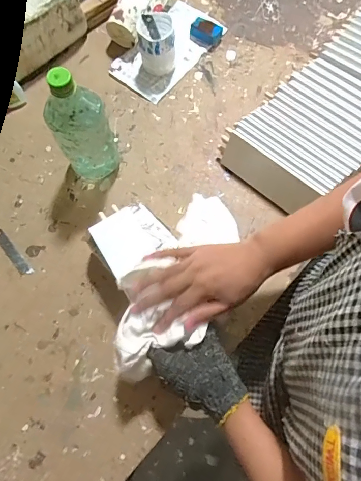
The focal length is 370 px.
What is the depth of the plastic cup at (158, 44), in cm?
66.0
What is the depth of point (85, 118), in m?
0.504
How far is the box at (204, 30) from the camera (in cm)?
70.7
